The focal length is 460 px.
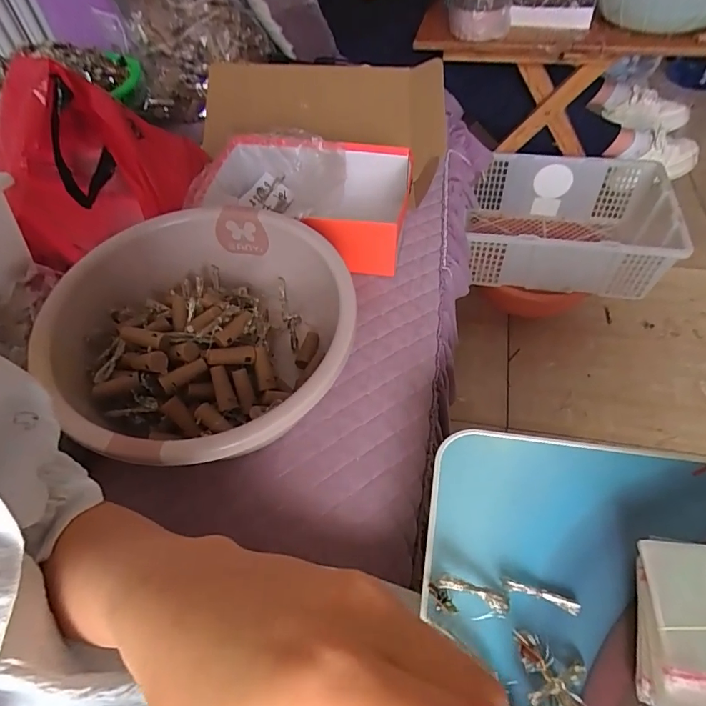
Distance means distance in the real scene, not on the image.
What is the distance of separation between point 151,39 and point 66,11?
317mm

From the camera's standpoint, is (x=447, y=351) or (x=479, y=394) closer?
(x=447, y=351)

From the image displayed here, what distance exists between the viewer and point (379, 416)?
0.568 m

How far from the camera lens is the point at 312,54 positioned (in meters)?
1.154

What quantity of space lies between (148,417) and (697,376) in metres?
1.112

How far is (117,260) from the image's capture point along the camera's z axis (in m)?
0.611

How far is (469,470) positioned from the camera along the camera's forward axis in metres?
0.445

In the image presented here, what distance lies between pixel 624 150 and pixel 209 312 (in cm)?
117.1

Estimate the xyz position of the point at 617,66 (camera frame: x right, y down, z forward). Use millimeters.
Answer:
(957, -1037, 1658)

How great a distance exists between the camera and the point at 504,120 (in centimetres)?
122.8

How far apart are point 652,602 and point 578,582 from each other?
5.3 centimetres

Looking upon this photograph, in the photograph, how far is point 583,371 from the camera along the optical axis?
3.519 feet

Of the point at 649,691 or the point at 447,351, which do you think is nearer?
the point at 649,691

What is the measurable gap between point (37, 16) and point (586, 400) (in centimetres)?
157.9

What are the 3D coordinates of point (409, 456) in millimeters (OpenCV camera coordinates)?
(69, 127, 565)

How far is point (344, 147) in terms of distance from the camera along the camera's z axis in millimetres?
728

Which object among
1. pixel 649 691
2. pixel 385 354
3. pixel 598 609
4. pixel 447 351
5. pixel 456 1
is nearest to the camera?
pixel 649 691

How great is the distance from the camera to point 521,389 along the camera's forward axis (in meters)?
1.094

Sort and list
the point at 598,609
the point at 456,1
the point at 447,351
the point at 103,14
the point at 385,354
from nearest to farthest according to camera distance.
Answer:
the point at 598,609, the point at 385,354, the point at 447,351, the point at 456,1, the point at 103,14

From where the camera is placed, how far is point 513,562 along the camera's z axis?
393 millimetres

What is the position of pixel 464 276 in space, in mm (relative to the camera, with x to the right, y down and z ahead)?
(189, -129, 783)

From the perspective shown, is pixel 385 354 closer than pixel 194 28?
Yes

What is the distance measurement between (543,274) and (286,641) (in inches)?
40.31
